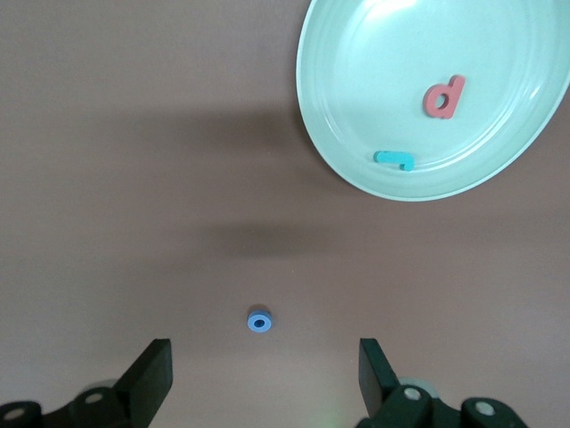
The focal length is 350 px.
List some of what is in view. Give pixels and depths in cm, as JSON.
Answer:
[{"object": "pinkish-red looped letter", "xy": [444, 97], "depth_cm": 26.5}]

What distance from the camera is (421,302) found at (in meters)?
0.364

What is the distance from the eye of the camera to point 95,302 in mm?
346

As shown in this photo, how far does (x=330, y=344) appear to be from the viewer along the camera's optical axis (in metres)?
0.386

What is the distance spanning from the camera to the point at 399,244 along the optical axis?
1.081 feet

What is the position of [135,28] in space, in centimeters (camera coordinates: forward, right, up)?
(23.9, -10.6, 13.3)

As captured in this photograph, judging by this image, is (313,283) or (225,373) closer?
(313,283)

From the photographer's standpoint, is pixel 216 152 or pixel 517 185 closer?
pixel 216 152

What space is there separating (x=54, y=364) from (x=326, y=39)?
0.432 meters

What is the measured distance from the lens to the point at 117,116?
26.5 cm

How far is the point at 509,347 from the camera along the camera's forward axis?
401mm

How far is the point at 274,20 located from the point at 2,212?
0.280 meters

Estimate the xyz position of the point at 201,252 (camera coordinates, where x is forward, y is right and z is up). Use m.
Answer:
(0.325, -0.081, -0.033)

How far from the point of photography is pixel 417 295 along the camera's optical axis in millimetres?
359

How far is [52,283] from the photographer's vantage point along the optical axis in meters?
0.333

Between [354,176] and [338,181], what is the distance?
25 mm

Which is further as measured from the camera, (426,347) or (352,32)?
(426,347)

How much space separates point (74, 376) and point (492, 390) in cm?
50.8
